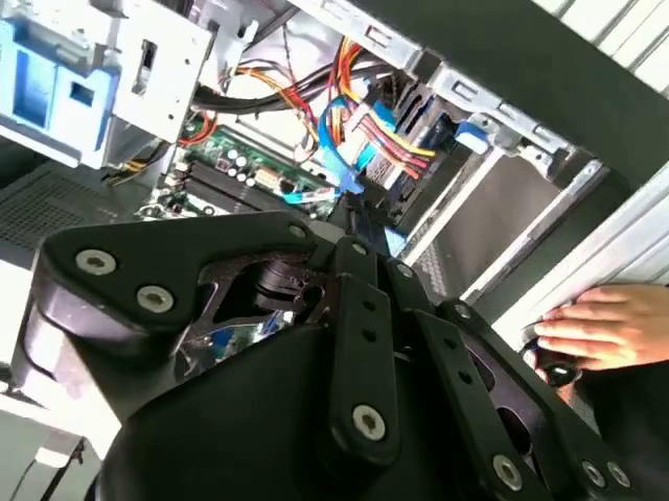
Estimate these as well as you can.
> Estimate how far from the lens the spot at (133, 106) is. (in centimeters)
about 22.0 cm
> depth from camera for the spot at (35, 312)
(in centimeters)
about 6.7 cm
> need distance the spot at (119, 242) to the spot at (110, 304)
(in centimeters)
about 1.7 cm
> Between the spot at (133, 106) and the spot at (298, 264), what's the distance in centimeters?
about 16.7 cm
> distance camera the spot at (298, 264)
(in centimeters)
about 11.2 cm
